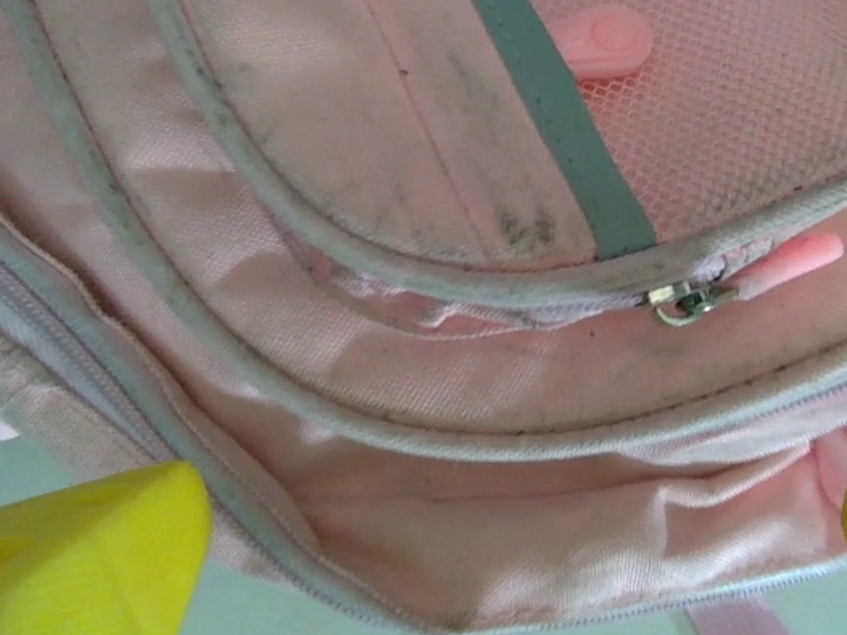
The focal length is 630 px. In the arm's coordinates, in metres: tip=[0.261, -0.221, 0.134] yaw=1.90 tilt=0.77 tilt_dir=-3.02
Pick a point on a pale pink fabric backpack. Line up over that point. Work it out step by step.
Pale pink fabric backpack: at (508, 344)
Spot straight below the gripper: (480, 473)
Offset right in the picture ~ 0.002 m
Offset up in the picture ~ 0.026 m
Picture right, in the arm's axes = (cos(yaw), sin(yaw)) = (cos(1.90), sin(1.90)) = (-0.323, 0.946)
Picture up, in the arm's axes = (-sin(yaw), cos(yaw)) = (-0.946, -0.323)
Move = offset right * picture right + offset up * picture up = 0.002 * (-0.323, 0.946) + 0.026 * (-0.946, -0.323) = (-0.025, -0.007) m
New position = tip + move = (0.261, -0.221) + (-0.025, -0.007) = (0.236, -0.228) m
Distance to move = sqrt((-0.025)**2 + (-0.007)**2) = 0.026 m
Already lined up (within 0.02 m)? 0.026 >= 0.02, so no
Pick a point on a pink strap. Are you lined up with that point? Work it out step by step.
Pink strap: at (730, 622)
Spot straight below the gripper: (480, 473)
Offset right in the picture ~ 0.089 m
Offset up in the picture ~ -0.051 m
Picture right, in the arm's axes = (cos(yaw), sin(yaw)) = (cos(1.90), sin(1.90)) = (-0.323, 0.946)
Picture up, in the arm's axes = (-sin(yaw), cos(yaw)) = (-0.946, -0.323)
Move = offset right * picture right + offset up * picture up = 0.089 * (-0.323, 0.946) + (-0.051) * (-0.946, -0.323) = (0.019, 0.101) m
New position = tip + move = (0.261, -0.221) + (0.019, 0.101) = (0.280, -0.120) m
Distance to move = sqrt(0.019**2 + 0.101**2) = 0.103 m
Lined up (within 0.02 m)? 0.103 >= 0.02, so no
